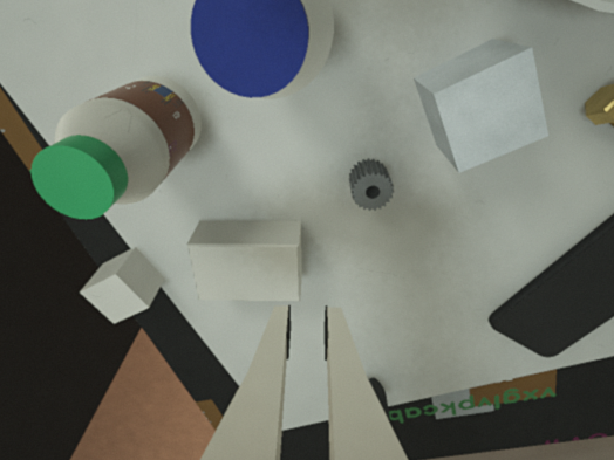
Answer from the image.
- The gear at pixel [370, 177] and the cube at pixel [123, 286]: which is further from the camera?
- The cube
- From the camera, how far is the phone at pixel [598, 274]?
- 26.5 cm
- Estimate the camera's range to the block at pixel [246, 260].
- 23.6 cm
